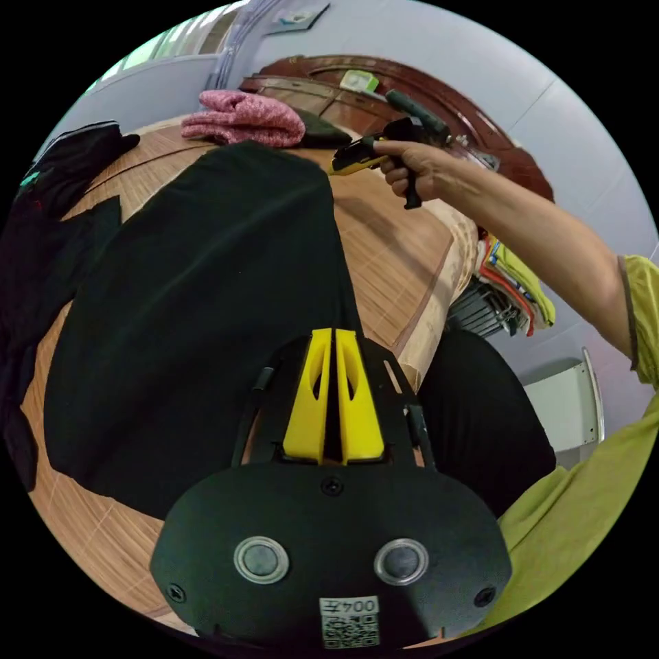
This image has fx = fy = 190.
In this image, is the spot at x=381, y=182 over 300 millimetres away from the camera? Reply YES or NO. YES
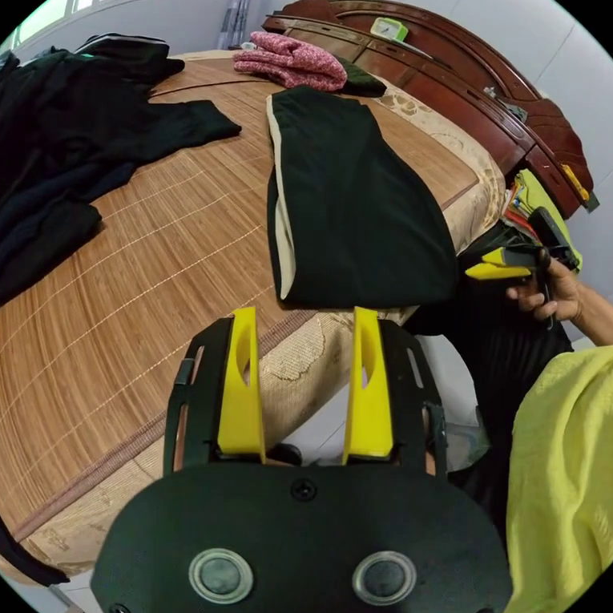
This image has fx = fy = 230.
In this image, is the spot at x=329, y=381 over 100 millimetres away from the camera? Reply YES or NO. YES
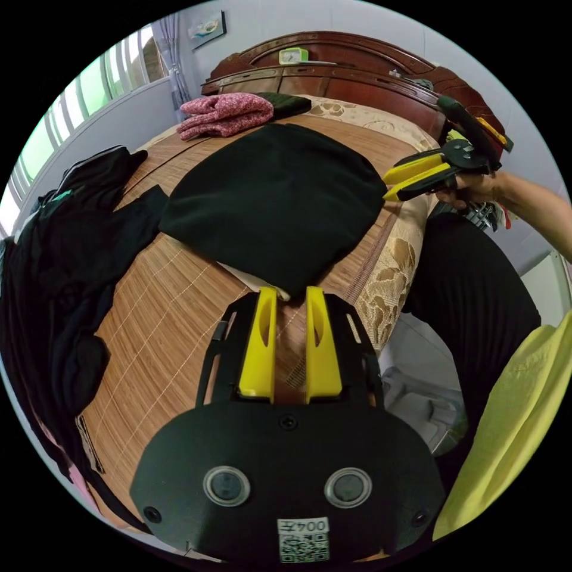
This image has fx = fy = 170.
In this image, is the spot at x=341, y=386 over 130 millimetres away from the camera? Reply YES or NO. NO
